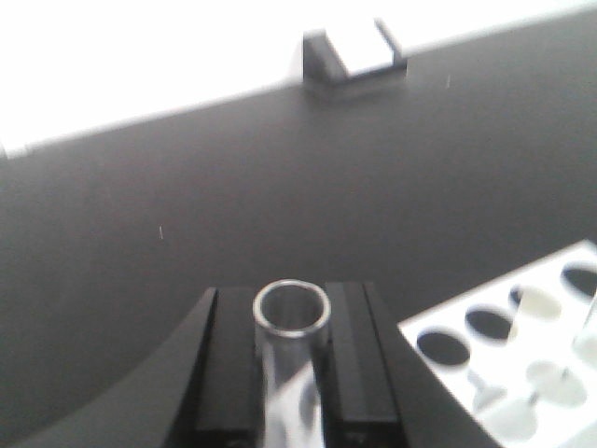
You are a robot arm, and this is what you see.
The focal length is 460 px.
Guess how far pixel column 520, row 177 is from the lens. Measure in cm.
50.8 centimetres
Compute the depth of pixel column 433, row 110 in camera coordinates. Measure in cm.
68.3 centimetres
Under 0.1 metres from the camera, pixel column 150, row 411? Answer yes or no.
Yes
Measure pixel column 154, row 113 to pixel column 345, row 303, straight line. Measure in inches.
25.7 inches
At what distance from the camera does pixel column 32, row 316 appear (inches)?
15.0 inches
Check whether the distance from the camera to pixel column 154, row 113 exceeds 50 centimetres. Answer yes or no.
Yes
